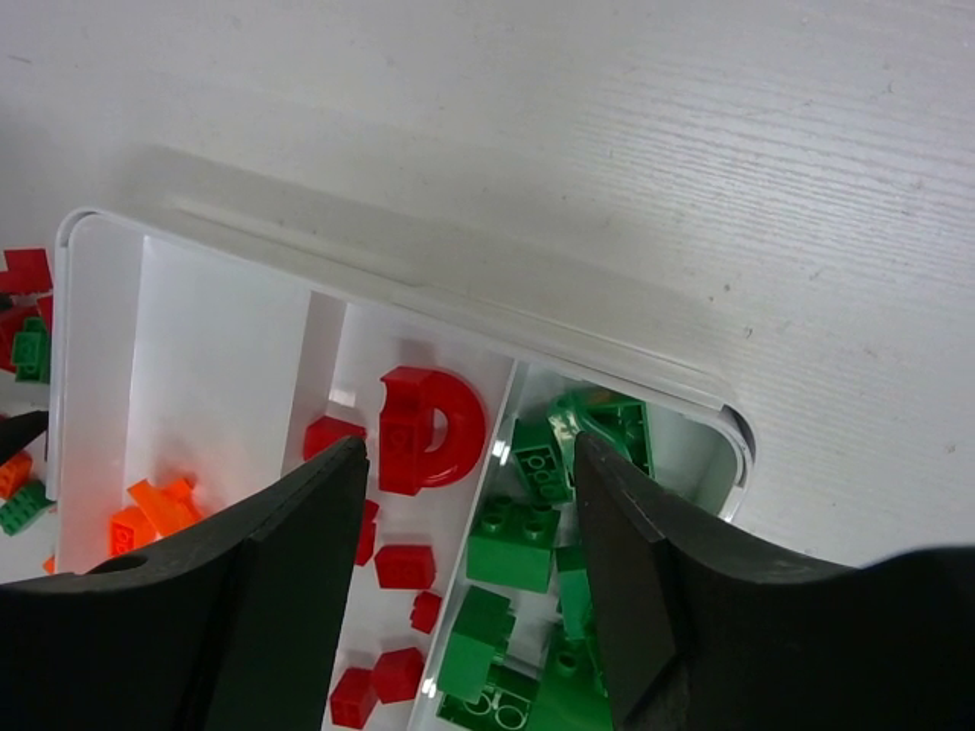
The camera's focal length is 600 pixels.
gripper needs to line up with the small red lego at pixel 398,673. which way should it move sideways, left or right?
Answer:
Left
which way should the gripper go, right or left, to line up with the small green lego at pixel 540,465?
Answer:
Right
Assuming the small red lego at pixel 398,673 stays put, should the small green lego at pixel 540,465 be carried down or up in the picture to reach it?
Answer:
Down
